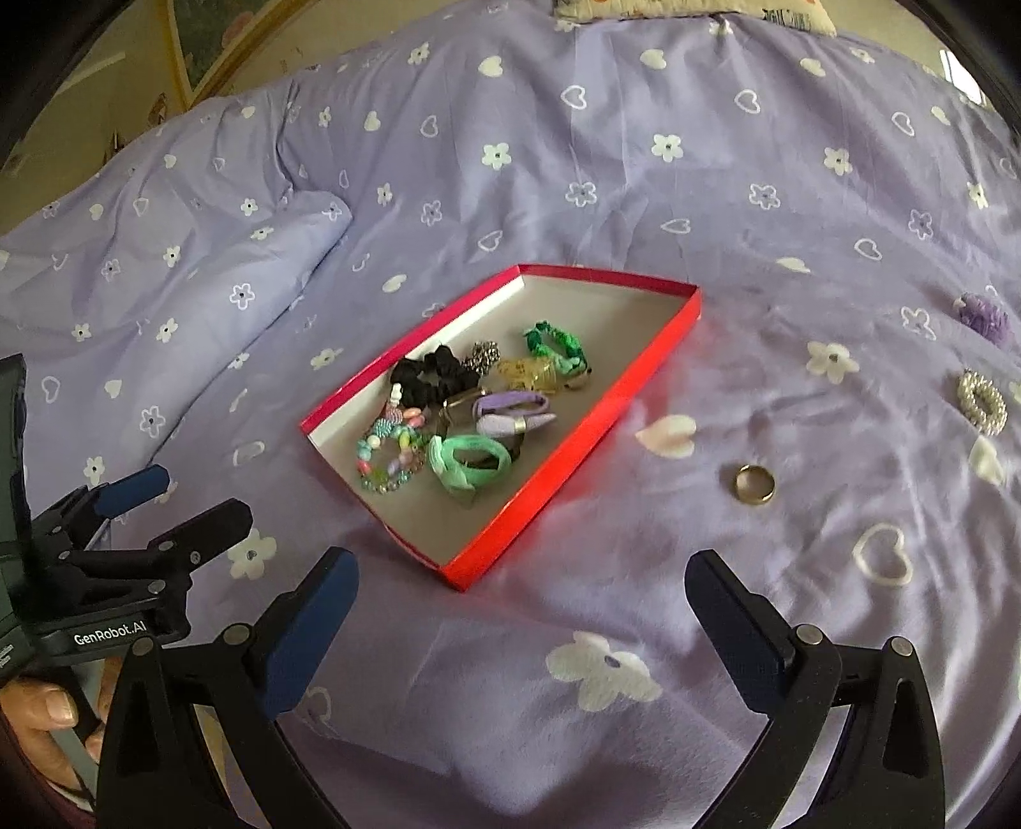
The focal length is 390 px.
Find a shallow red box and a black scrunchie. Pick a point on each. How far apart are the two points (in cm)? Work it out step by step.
Shallow red box: pixel (629, 321), depth ≈ 31.0 cm
Black scrunchie: pixel (423, 395), depth ≈ 29.0 cm
Offset across the image ≈ 17.7 cm
Depth offset = 31.0 - 29.0 = 2.0 cm
Total distance = √(offset across the image² + depth offset²) = √(17.7² + 2.0²) = 17.8 cm
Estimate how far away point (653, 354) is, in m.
0.24
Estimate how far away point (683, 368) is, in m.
0.25
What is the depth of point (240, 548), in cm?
22.2
